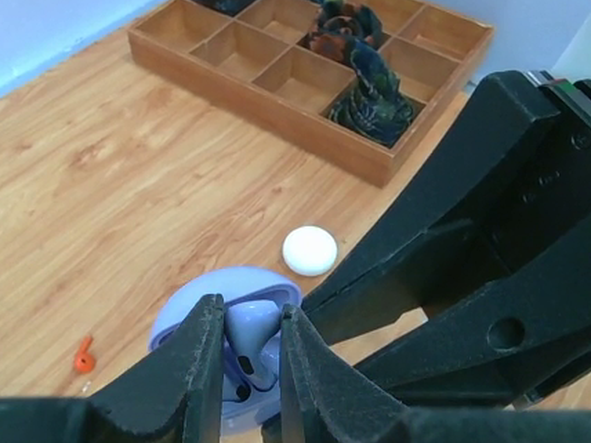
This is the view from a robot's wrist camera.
(1) Between the surface at (564, 37) and the surface at (402, 135), which is further from where the shot was taken?
Solution: The surface at (564, 37).
(2) Between the surface at (199, 160) and the surface at (156, 388), which is further from where the shot was taken?
Solution: The surface at (199, 160).
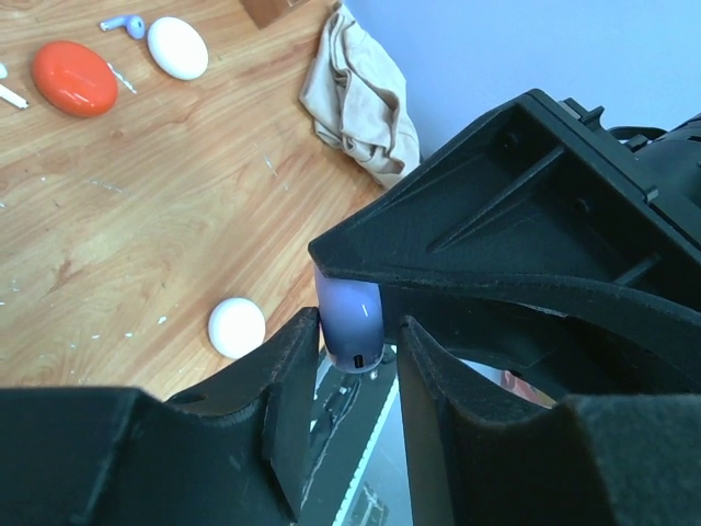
(3) Between the surface at (123, 500) and the surface at (569, 78), which is further from where the shot was taken?
Solution: The surface at (569, 78).
(4) Between the surface at (210, 324) and the surface at (435, 413), which is further from where the shot was taken?
Solution: The surface at (210, 324).
